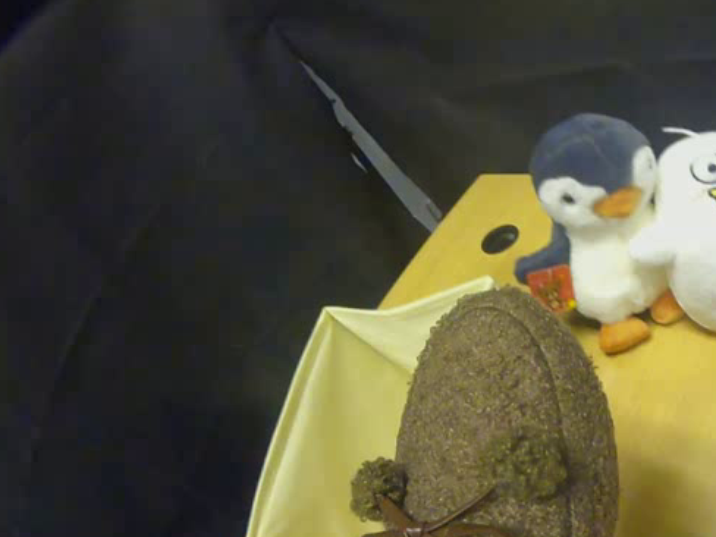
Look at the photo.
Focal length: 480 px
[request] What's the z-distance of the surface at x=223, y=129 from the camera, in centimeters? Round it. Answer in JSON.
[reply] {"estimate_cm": 88}
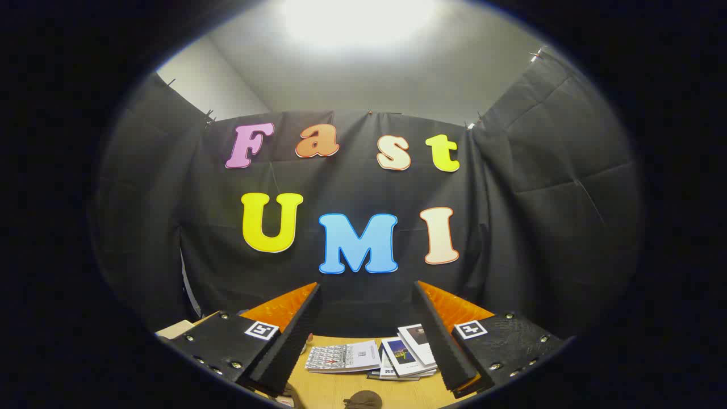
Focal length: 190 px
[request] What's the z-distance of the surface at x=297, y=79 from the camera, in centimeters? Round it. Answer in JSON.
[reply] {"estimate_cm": 192}
